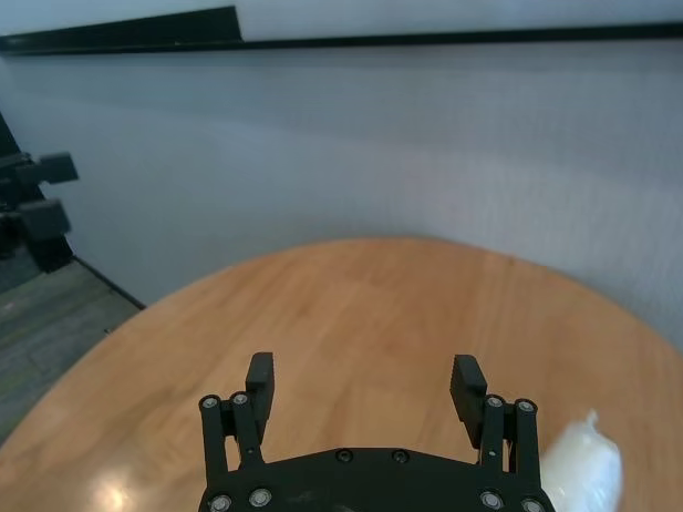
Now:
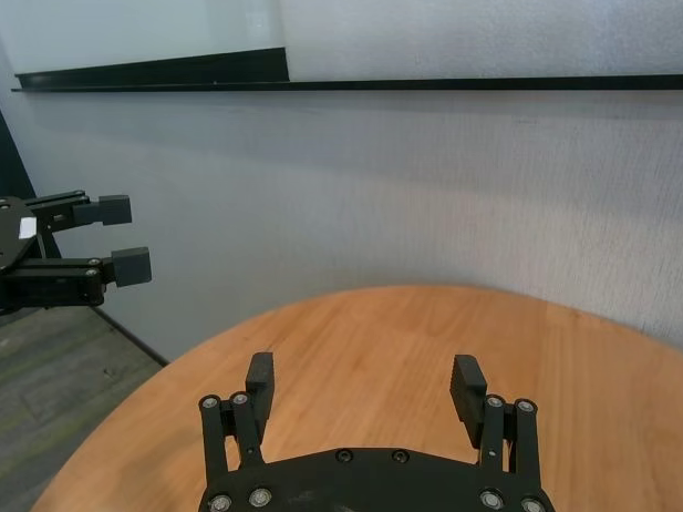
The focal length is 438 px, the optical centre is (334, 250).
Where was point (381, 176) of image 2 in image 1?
[335, 133]
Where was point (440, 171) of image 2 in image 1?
[386, 126]
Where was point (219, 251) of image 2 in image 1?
[198, 211]
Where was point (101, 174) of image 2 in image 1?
[83, 138]
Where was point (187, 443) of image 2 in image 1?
[142, 384]
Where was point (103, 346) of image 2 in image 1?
[103, 307]
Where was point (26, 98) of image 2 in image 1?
[3, 61]
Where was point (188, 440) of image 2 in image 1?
[144, 381]
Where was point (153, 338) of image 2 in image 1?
[149, 298]
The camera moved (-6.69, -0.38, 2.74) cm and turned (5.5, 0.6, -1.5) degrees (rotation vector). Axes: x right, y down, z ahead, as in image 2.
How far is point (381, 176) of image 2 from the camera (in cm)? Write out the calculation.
In image 1: (335, 133)
Lens distortion: small
With the camera's turn undone = (335, 133) rotated by (-5.5, -0.6, 1.5) degrees = (333, 177)
Disparity in x = 333 - 381 = -48 px
Pixels from centre = 333 - 334 = -1 px
Depth = (focal length × move right - pixels from centre × move ahead) / disparity = (438 × (-6.69) - (-1) × 2.74) / (-48) = (-2930.22 - (-2.74)) / (-48) = -2927.48 / (-48) = 61.0 cm
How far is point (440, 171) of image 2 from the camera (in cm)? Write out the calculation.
In image 1: (386, 126)
Lens distortion: small
With the camera's turn undone = (386, 126) rotated by (-5.5, -0.6, 1.5) degrees = (383, 172)
Disparity in x = 383 - 440 = -57 px
Pixels from centre = 383 - 334 = 49 px
Depth = (focal length × move right - pixels from centre × move ahead) / disparity = (438 × (-6.69) - 49 × 2.74) / (-57) = (-2930.22 - 134.26) / (-57) = -3064.48 / (-57) = 53.8 cm
